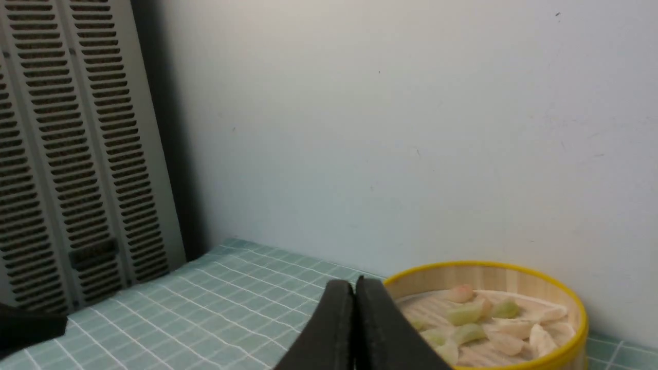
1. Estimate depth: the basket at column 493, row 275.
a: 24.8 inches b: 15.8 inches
a: 24.8 inches
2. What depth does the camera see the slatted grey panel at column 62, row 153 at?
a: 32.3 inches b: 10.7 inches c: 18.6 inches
a: 32.3 inches
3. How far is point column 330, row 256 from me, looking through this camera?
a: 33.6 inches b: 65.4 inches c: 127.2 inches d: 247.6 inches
a: 33.6 inches
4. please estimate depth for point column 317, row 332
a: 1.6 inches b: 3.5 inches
b: 3.5 inches
